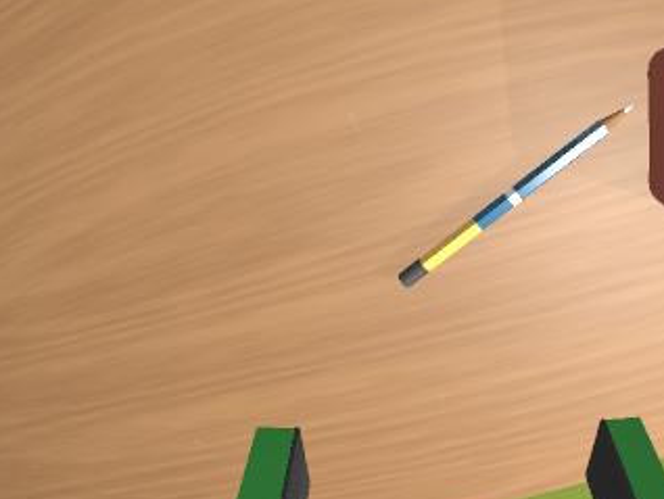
Question: how far between the pencil at column 510, row 199 and the spot at pixel column 598, row 126
Answer: 2.1 in

Question: What's the distance from my viewpoint to the spot at pixel column 55, row 101?
Answer: 10.3 in

Question: How far does the camera sit from the pencil at column 510, row 199?
Answer: 9.7 in

Question: the depth at the spot at pixel column 289, row 109?
Answer: 9.9 in

Question: Depth estimate for the spot at pixel column 299, row 345, please.
Answer: 11.8 in

Question: As seen in the photo, which lies farther from the camera: the spot at pixel column 591, row 170 or the spot at pixel column 608, row 416?
Answer: The spot at pixel column 608, row 416

